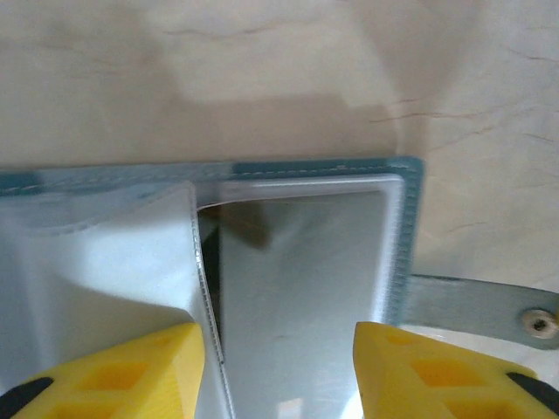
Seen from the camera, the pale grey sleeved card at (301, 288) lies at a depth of 0.102 meters.
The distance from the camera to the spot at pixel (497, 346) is 0.161 meters.
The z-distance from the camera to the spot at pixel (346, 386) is 0.120 meters.
